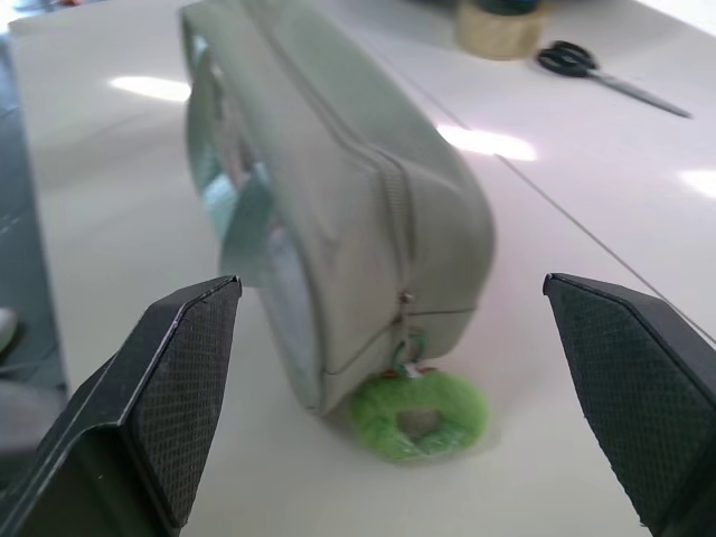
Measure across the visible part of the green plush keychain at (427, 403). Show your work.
Actual size: about 5.7 cm
Endpoints: (382, 455), (453, 375)
Size in pixels = sqrt((453 - 382)^2 + (455 - 375)^2) = 107 px
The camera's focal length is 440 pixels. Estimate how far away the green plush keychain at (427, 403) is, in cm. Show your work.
Distance from the camera = focal length * actual size / size in pixels = 440 * 5.7 / 107 = 23.4 cm
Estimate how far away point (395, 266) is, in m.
0.17
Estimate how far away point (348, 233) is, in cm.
15.9
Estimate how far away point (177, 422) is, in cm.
6.6
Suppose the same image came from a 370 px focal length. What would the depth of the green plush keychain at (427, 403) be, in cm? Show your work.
Distance from the camera = focal length * actual size / size in pixels = 370 * 5.7 / 107 = 19.7 cm
